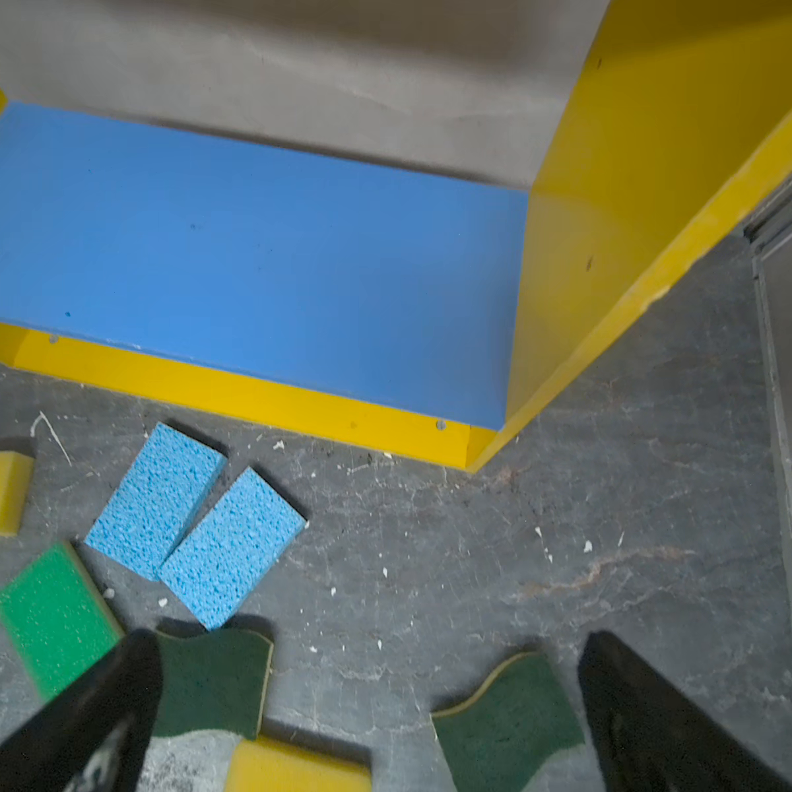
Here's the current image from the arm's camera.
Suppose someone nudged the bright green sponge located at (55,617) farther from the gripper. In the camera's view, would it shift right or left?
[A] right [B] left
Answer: B
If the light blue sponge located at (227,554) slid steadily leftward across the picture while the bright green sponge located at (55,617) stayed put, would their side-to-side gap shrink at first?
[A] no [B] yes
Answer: B
